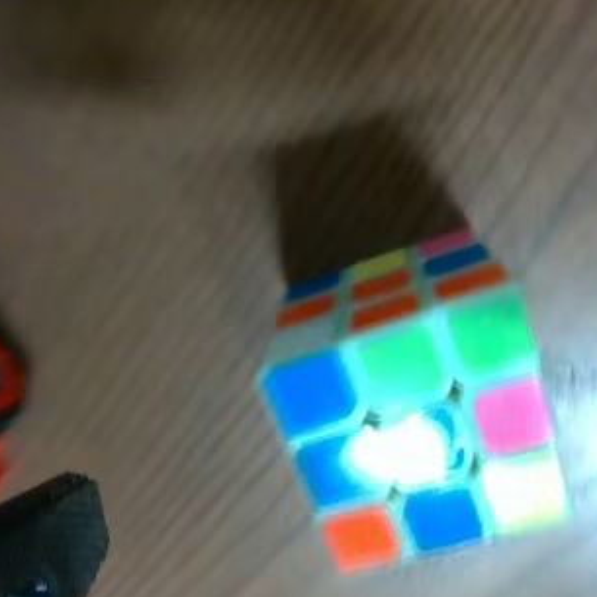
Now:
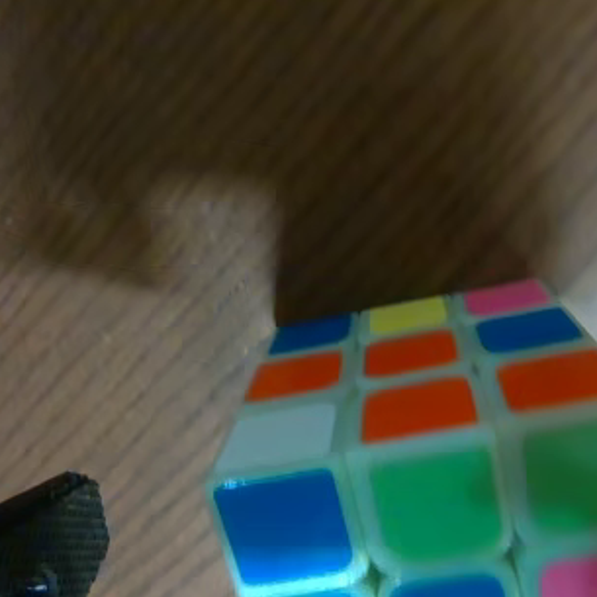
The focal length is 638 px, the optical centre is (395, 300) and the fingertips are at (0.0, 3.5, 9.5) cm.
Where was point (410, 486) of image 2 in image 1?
[385, 358]
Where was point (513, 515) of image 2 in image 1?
[451, 368]
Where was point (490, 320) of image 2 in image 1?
[434, 257]
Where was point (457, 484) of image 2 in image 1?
[412, 352]
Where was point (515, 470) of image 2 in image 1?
[448, 340]
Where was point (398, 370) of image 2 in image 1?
[372, 294]
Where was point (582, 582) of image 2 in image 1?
[500, 405]
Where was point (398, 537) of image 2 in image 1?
[383, 392]
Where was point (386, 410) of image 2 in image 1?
[365, 315]
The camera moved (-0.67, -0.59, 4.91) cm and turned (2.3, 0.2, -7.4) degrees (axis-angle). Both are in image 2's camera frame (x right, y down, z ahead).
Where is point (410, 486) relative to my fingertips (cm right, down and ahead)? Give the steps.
Match in image 1: (385, 358)
Lens distortion: small
Corrected for the turn = (385, 358) rotated by (-2.3, -0.2, 7.4) degrees = (374, 382)
Disparity in y = 382 - 486 = -104 px
Pixels from centre = 382 - 300 = 82 px
Depth = (focal length * move down - pixels from centre * move ahead) / disparity = (638 * (-0.59) - 82 * 4.91) / (-104) = (-376.42 - 402.62) / (-104) = -779.04 / (-104) = 7.5 cm
Right of the camera = (x - centre x) * depth / focal length = (410 - 395) * 7.5 / 638 = 0.2 cm
Down from the camera = (y - centre y) * depth / focal length = (486 - 300) * 7.5 / 638 = 2.2 cm
Offset = (right, down, depth) - fingertips = (0.2, 2.2, 7.5) - (0.0, 3.5, 9.5) = (0.2, -1.3, -2.0) cm
If I closed now, would that point be between the fingertips? no
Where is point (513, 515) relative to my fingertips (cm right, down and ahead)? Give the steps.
Match in image 1: (451, 368)
Lens distortion: small
Corrected for the turn = (451, 368) rotated by (-2.3, -0.2, 7.4) degrees = (438, 400)
Disparity in y = 400 - 515 = -115 px
Pixels from centre = 400 - 300 = 100 px
Depth = (focal length * move down - pixels from centre * move ahead) / disparity = (638 * (-0.59) - 100 * 4.91) / (-115) = (-376.42 - 491) / (-115) = -867.42 / (-115) = 7.5 cm
Right of the camera = (x - centre x) * depth / focal length = (513 - 395) * 7.5 / 638 = 1.4 cm
Down from the camera = (y - centre y) * depth / focal length = (515 - 300) * 7.5 / 638 = 2.5 cm
Offset = (right, down, depth) - fingertips = (1.4, 2.5, 7.5) - (0.0, 3.5, 9.5) = (1.4, -1.0, -2.0) cm
If I closed now, would that point be between the fingertips? maybe
